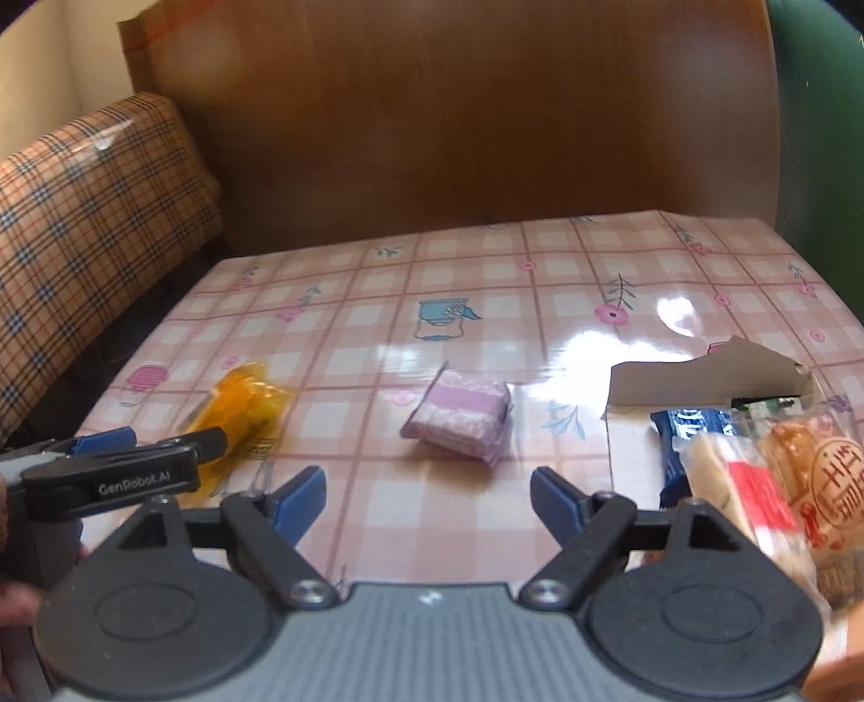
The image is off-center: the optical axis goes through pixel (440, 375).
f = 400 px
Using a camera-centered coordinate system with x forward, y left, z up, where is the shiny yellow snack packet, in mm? (262, 134, -20)
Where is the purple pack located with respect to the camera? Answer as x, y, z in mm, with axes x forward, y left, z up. (237, -17, -21)
